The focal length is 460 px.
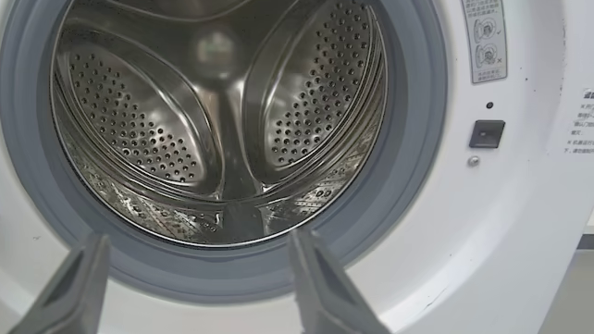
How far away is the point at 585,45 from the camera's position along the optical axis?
13.52 inches

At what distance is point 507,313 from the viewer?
1.420 ft

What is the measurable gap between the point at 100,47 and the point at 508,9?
54.8 cm

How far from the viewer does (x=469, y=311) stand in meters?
0.42

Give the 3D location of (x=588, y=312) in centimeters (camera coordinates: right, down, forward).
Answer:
(56.0, 28.4, 95.6)

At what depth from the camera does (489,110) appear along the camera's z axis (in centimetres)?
37.4

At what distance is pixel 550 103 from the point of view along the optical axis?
36.2 centimetres

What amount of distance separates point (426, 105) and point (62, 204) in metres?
0.30

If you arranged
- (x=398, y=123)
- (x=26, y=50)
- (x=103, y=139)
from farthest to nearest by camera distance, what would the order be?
1. (x=103, y=139)
2. (x=398, y=123)
3. (x=26, y=50)

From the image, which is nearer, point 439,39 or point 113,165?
point 439,39

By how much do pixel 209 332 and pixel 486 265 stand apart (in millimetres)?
251

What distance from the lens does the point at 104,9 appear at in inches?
25.19

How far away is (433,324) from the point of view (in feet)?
1.39

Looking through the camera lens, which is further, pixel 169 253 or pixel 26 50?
pixel 169 253

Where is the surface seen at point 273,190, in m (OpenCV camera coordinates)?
(-0.043, 0.040, 0.787)

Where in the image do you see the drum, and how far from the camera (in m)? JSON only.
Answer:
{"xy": [221, 81], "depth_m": 0.709}

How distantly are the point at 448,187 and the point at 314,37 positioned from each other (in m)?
0.39

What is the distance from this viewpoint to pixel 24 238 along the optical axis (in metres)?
0.35
